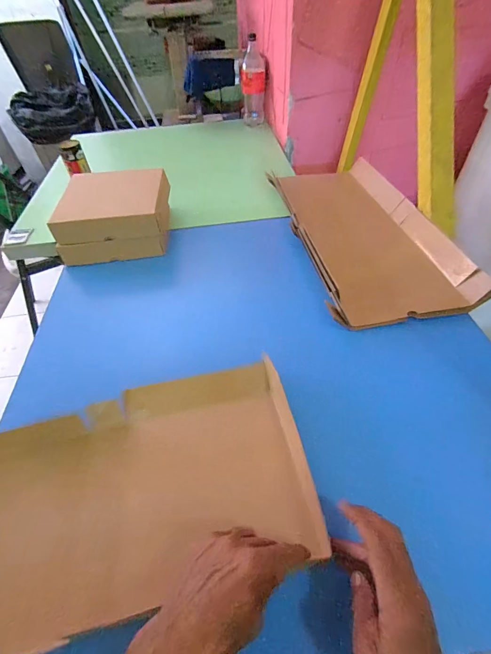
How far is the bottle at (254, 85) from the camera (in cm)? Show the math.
Endpoints: (253, 33), (252, 126)
Real size ~ 34.8 cm
Size in pixels = sqrt((253 - 252)**2 + (126 - 33)**2) = 93 px
Focal length ~ 320 px
Distance = focal length * real size / size in pixels = 320 * 34.8 / 93 = 119.7 cm
